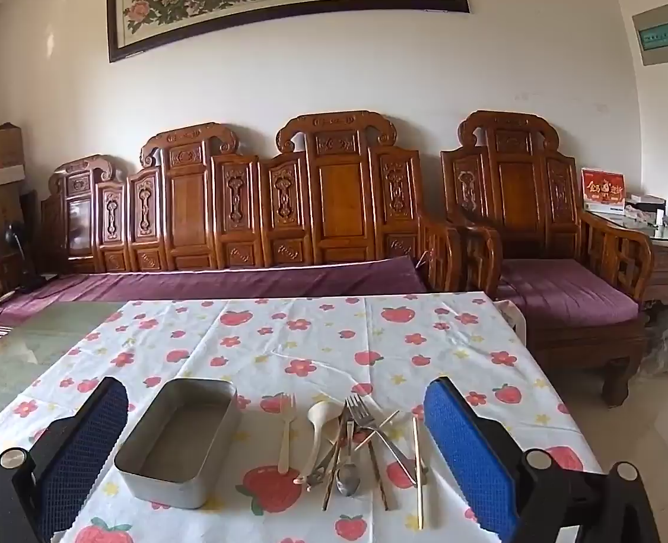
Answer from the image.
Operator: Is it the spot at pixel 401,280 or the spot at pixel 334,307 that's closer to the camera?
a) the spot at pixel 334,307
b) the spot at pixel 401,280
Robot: a
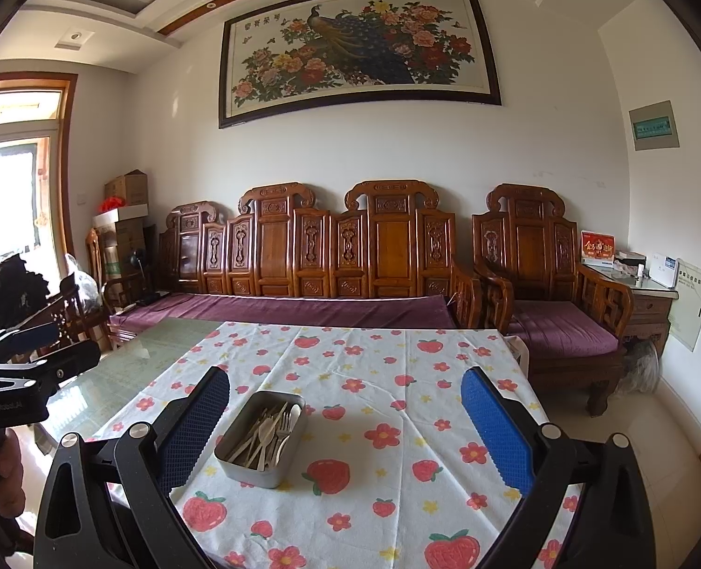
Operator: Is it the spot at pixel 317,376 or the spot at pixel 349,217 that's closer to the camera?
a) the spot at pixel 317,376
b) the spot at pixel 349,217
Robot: a
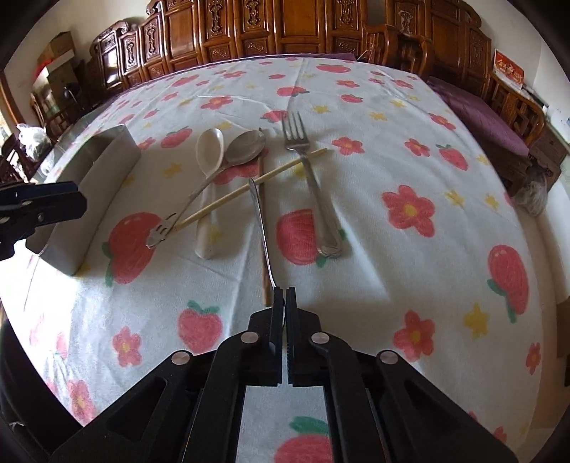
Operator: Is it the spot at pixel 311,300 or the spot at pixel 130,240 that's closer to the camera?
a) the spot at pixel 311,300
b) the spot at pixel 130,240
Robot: a
